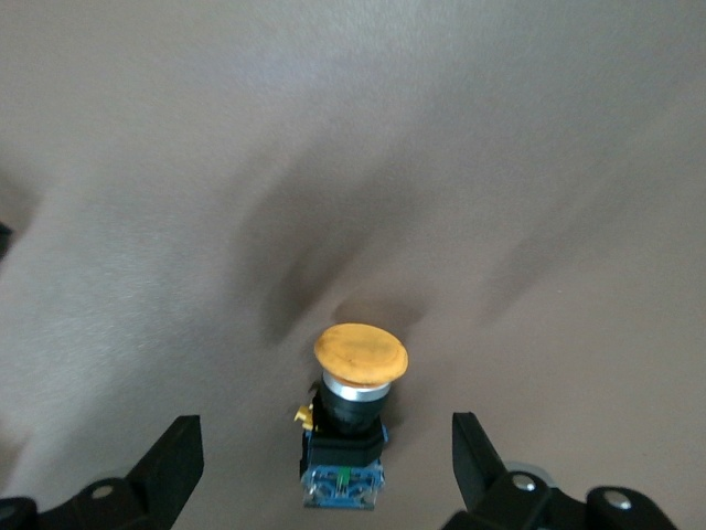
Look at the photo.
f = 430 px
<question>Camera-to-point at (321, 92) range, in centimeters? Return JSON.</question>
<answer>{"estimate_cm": 16.1}</answer>
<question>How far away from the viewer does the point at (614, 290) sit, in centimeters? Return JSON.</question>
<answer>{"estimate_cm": 20.1}</answer>
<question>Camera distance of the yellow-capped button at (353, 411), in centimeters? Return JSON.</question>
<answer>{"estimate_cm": 17.4}</answer>
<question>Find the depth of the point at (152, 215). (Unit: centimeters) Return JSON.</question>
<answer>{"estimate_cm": 16.9}</answer>
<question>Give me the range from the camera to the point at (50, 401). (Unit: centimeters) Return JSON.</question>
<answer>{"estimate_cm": 19.0}</answer>
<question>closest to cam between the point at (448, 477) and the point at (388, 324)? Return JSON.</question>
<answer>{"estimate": "point at (388, 324)"}</answer>
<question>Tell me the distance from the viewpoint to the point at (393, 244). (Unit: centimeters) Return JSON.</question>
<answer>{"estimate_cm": 18.3}</answer>
